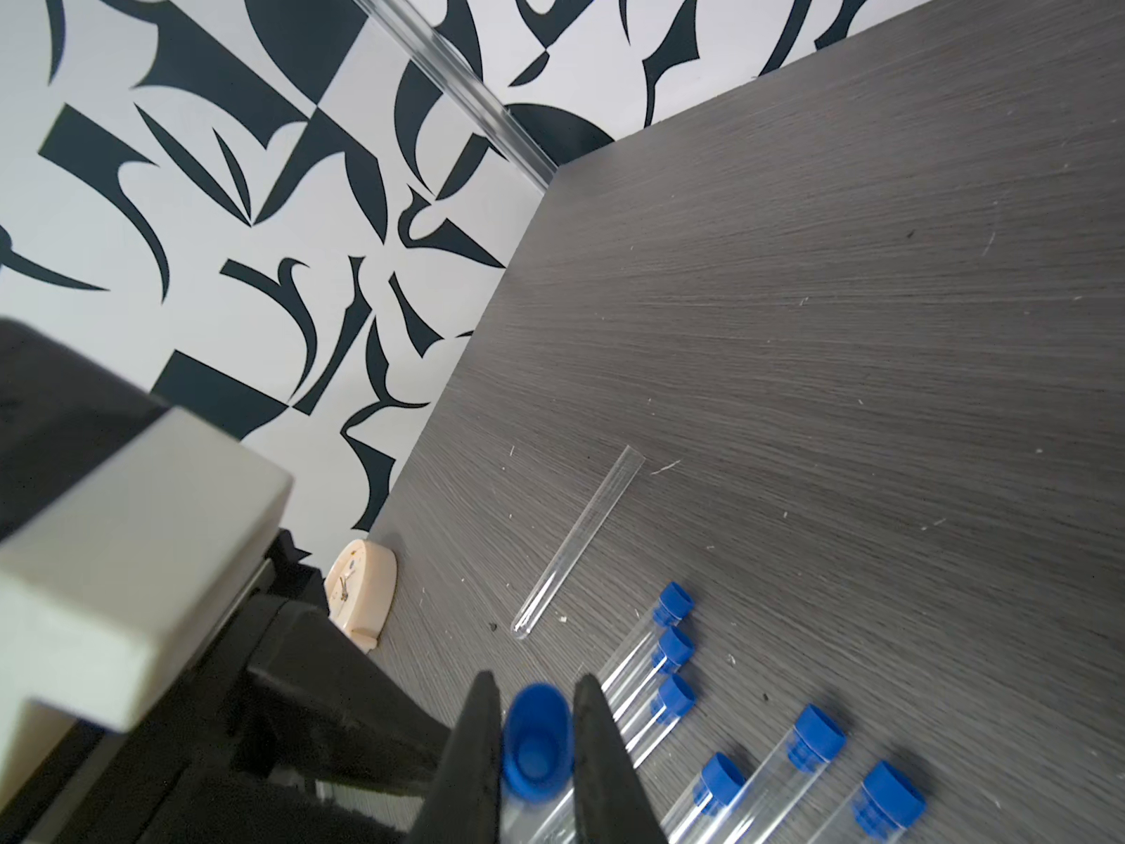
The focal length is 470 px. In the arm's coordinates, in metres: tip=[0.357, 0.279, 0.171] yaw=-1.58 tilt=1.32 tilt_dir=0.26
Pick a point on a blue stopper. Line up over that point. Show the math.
Blue stopper: at (538, 728)
Going straight down, the gripper lands at: (557, 695)
Offset right in the image ≈ 0.002 m
Offset up in the image ≈ -0.007 m
Image right, in the arm's axes = (cos(yaw), sin(yaw)) = (cos(-1.58), sin(-1.58)) = (-0.009, -1.000)
Image up, in the arm's axes = (-sin(yaw), cos(yaw)) = (1.000, -0.009)
Move = offset right × image right + offset up × image up = 0.002 × (-0.009, -1.000) + (-0.007) × (1.000, -0.009) = (-0.007, -0.002) m
Goal = tip + move = (0.357, 0.279) + (-0.007, -0.002) = (0.350, 0.277) m
Distance to move = √((-0.007)² + (-0.002)²) = 0.007 m
Lined up already (within 0.02 m)? 0.007 < 0.02, so yes
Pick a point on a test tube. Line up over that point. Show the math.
Test tube: at (884, 804)
Going straight down, the gripper lands at: (557, 695)
Offset right in the image ≈ 0.009 m
Offset up in the image ≈ -0.006 m
Image right, in the arm's axes = (cos(yaw), sin(yaw)) = (cos(-1.58), sin(-1.58)) = (-0.009, -1.000)
Image up, in the arm's axes = (-sin(yaw), cos(yaw)) = (1.000, -0.009)
Move = offset right × image right + offset up × image up = 0.009 × (-0.009, -1.000) + (-0.006) × (1.000, -0.009) = (-0.006, -0.009) m
Goal = tip + move = (0.357, 0.279) + (-0.006, -0.009) = (0.351, 0.270) m
Distance to move = √((-0.006)² + (-0.009)²) = 0.011 m
Lined up already (within 0.02 m)? 0.011 < 0.02, so yes
